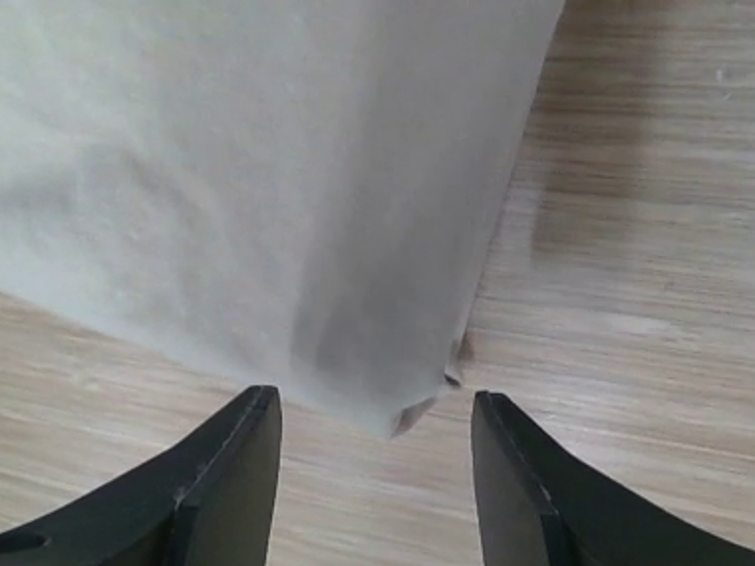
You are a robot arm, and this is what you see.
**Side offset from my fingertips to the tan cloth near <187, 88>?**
1.6 inches to the left, roughly.

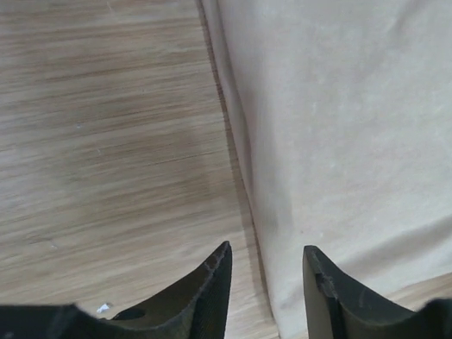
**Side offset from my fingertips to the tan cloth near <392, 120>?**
2.6 inches to the right, roughly.

